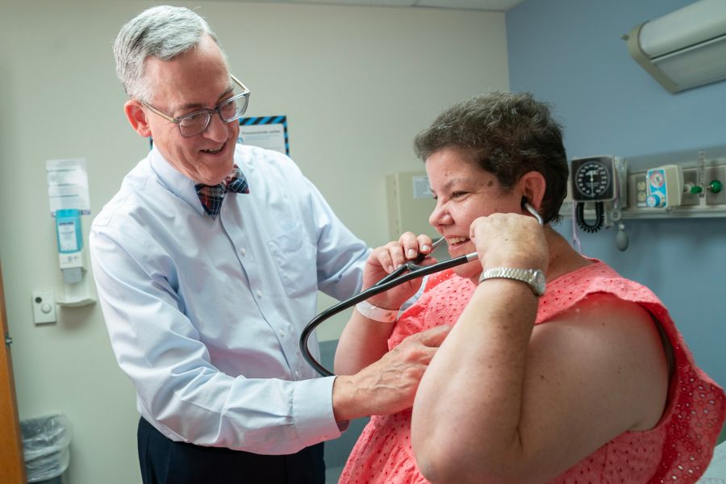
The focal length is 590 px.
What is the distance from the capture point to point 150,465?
1.44 metres

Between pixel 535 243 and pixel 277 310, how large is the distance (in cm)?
75

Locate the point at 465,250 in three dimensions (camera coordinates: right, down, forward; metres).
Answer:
(0.19, 0.02, 1.06)

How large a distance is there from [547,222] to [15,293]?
2400mm

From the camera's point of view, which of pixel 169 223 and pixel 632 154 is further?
pixel 632 154

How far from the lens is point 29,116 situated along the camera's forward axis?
2557 millimetres

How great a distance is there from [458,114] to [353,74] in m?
2.07

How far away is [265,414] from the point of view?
1121mm

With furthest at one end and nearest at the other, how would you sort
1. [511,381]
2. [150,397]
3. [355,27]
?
[355,27]
[150,397]
[511,381]

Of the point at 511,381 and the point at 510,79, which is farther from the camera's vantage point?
the point at 510,79

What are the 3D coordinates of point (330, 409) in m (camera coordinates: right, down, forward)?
(-0.06, 0.32, 1.11)

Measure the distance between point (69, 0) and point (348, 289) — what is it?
1986 millimetres

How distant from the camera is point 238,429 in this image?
111 centimetres

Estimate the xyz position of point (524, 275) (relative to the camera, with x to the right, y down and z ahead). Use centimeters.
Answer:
(22, 5, 80)

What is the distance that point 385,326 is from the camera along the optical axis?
1262 millimetres

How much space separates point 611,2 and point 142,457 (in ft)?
8.13

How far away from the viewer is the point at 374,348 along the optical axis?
4.17 ft

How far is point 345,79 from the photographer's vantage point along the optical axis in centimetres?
298

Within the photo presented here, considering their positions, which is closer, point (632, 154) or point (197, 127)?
point (197, 127)

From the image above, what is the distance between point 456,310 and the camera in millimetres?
1190

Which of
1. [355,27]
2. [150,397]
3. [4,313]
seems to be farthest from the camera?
[355,27]

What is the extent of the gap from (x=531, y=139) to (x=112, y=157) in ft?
7.21

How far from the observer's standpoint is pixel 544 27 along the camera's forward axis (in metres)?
2.95
